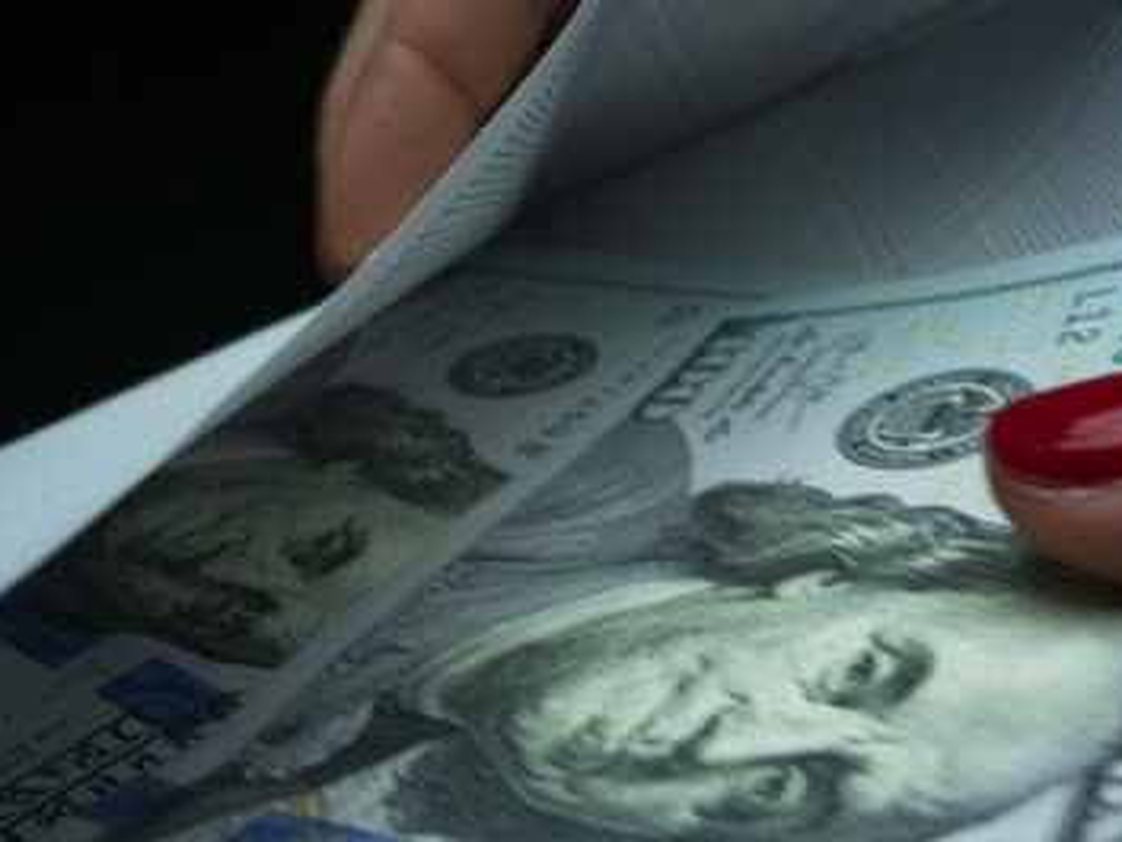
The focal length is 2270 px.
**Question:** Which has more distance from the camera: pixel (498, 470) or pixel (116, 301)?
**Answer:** The more distant is pixel (116, 301).

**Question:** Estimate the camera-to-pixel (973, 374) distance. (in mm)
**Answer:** Looks like 153 mm.

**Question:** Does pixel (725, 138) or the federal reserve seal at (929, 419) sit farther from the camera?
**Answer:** The farther one is pixel (725, 138).

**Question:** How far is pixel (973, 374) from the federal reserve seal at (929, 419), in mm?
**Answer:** approx 6 mm

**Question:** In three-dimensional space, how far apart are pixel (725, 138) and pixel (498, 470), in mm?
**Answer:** roughly 38 mm

